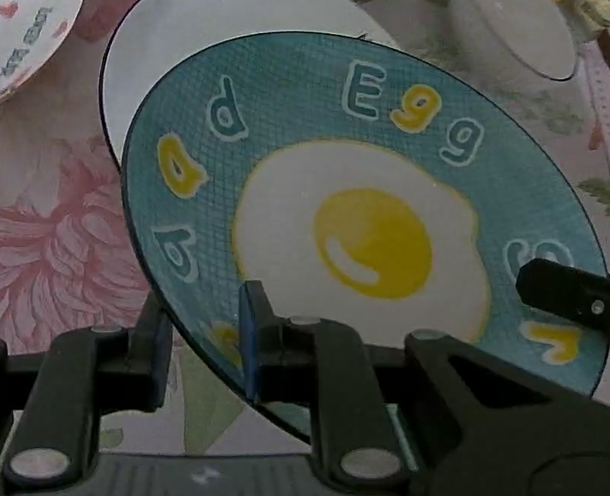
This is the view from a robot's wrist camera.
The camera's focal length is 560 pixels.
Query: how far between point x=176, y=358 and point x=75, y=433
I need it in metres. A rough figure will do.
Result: Around 0.21 m, point to point.
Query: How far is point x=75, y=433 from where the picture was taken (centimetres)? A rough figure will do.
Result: It's about 7 cm away.
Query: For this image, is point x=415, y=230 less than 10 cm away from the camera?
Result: No.
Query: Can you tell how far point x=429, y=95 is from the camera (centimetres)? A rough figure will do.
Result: Maybe 26 cm.
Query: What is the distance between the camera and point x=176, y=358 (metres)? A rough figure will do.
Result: Roughly 0.27 m.
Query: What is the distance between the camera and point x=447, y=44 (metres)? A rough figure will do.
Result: That's 0.42 m.
